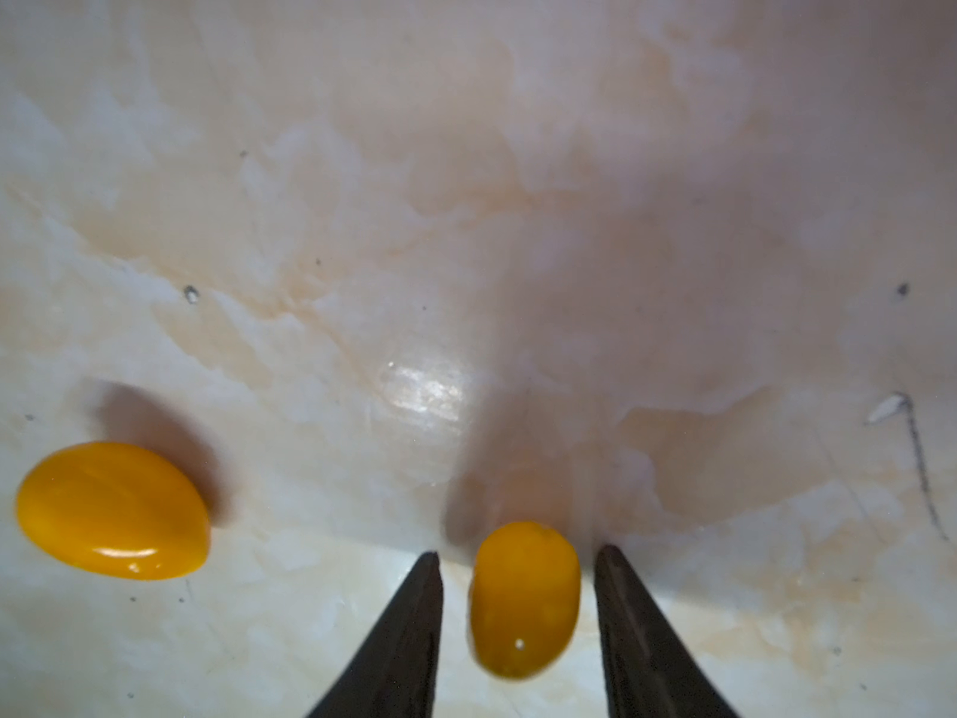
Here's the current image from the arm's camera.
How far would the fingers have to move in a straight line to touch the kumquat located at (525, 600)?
0.016m.
